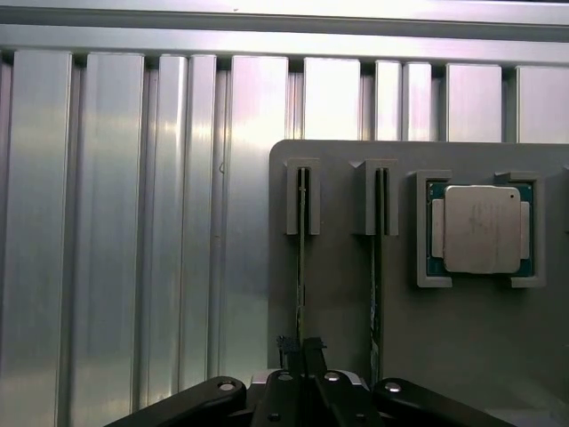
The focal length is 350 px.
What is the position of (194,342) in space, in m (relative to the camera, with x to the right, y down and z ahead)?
(-0.048, 0.067, 0.186)

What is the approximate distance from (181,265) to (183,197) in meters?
0.037

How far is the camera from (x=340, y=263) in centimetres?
18.2

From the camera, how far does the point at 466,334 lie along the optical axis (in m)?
0.182

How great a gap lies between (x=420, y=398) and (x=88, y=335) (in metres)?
0.169

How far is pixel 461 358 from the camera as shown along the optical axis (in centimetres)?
18.2

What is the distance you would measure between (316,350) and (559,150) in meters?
0.171

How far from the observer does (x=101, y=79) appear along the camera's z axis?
19.0 cm

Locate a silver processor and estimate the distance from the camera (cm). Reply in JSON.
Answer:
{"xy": [482, 228], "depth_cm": 17.0}

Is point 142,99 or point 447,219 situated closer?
point 447,219

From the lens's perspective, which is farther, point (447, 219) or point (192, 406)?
point (447, 219)

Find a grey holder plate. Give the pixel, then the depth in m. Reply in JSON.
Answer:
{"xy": [461, 356], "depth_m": 0.182}

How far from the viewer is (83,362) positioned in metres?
0.185

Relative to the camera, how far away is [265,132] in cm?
19.0

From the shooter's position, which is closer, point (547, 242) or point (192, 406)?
point (192, 406)

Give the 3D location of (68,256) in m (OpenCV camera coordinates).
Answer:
(-0.116, 0.021, 0.188)

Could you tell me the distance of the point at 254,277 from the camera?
0.186 meters

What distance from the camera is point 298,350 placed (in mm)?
142

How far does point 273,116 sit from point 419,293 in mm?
121
